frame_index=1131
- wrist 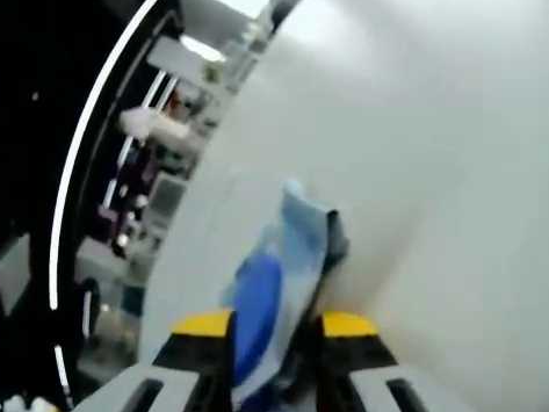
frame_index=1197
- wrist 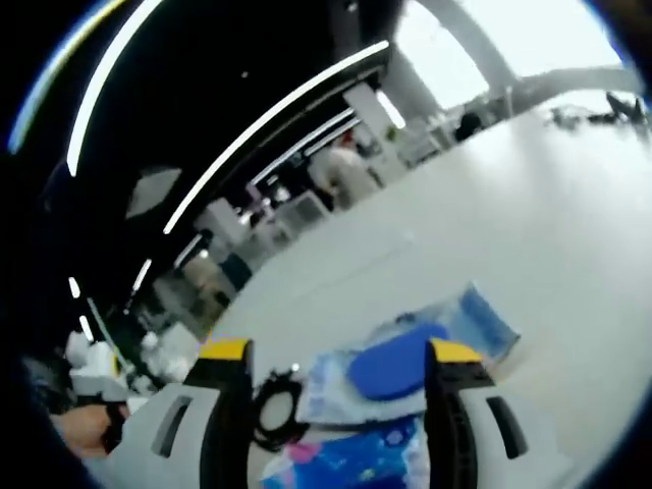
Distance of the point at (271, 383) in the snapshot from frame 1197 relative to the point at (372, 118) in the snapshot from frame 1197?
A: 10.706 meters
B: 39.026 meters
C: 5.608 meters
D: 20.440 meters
C
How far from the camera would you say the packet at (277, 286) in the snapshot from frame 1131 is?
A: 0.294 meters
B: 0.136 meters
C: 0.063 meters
B
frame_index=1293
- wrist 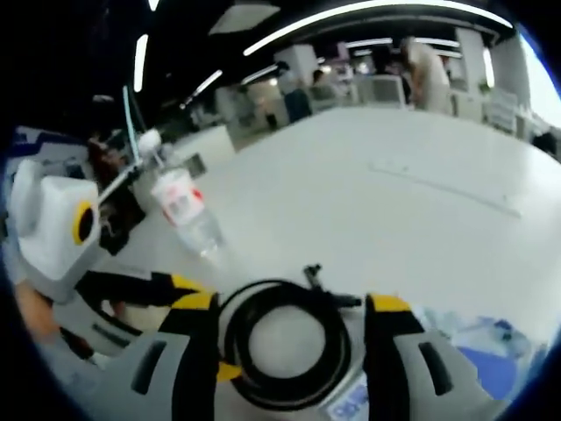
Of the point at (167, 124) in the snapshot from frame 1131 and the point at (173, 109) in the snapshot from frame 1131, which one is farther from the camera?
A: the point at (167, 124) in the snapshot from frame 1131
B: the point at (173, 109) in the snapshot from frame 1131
B
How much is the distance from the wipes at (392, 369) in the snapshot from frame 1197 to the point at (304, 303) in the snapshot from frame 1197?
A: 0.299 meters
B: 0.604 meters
A
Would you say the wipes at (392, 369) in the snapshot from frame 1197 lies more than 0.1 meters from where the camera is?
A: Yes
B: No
A
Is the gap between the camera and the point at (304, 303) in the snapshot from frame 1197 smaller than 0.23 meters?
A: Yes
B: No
B
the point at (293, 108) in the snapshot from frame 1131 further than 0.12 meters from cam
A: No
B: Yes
B
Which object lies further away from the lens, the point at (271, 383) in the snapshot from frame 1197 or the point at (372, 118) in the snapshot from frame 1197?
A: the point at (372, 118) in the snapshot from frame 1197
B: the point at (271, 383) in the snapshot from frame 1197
A
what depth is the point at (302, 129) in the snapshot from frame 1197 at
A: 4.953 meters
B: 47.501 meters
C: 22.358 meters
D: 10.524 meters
A
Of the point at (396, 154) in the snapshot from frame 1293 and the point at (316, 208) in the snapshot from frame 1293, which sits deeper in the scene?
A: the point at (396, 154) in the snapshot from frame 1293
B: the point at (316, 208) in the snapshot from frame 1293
A
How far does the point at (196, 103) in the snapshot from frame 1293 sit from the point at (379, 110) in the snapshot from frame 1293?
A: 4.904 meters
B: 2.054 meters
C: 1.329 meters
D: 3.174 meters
A
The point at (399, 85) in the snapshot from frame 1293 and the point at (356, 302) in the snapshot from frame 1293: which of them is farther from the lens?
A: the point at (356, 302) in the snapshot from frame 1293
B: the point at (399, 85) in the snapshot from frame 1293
B
